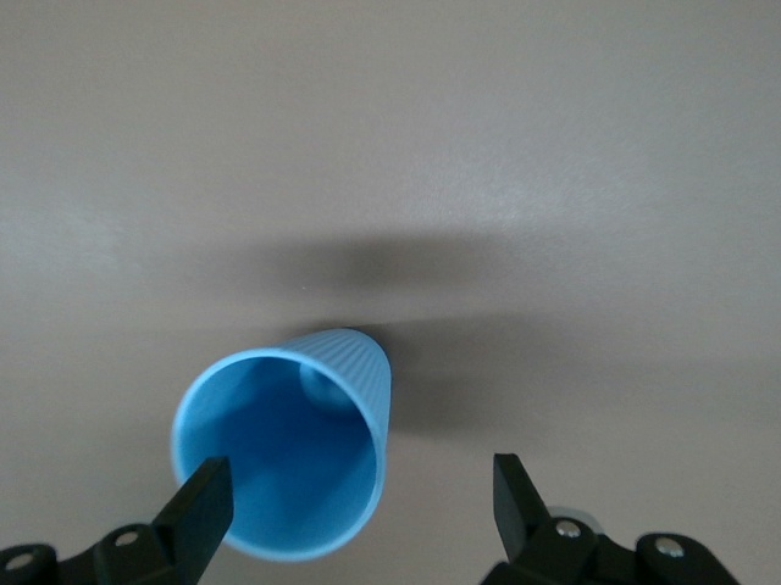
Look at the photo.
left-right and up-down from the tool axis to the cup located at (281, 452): left 44 mm and down 26 mm
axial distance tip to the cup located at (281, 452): 66 mm
